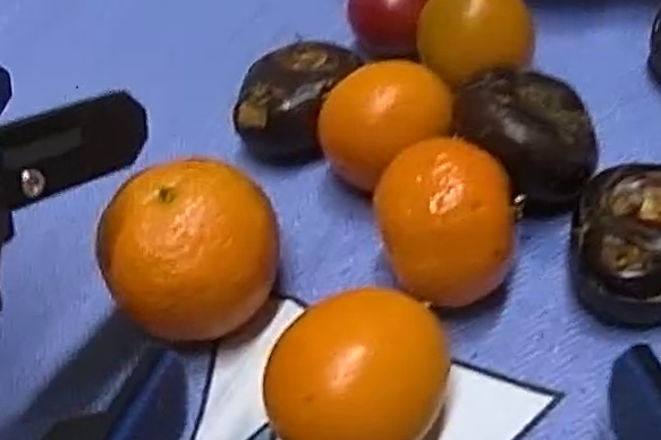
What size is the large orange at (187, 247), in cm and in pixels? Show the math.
Actual span ~ 4.4 cm
Endpoints: (187, 158), (187, 345)
Apparent span = 345 - 158 = 187 px
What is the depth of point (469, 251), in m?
0.146
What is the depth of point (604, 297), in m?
0.148
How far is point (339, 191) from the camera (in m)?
0.200
